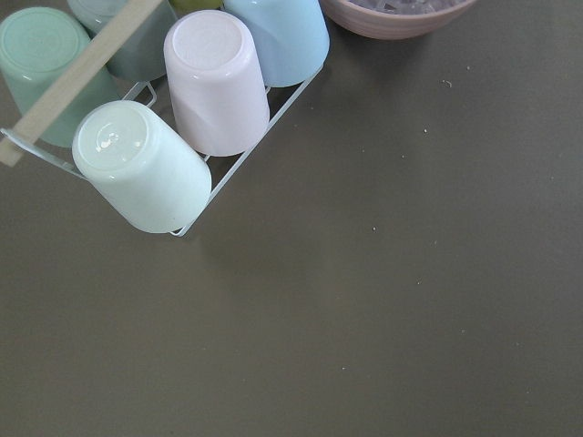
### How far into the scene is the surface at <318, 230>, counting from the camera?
16.1 in

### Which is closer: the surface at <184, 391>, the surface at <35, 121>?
The surface at <35, 121>

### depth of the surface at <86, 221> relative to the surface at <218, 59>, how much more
5.9 in

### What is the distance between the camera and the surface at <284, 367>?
15.5 in

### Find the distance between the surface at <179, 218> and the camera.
12.2 in

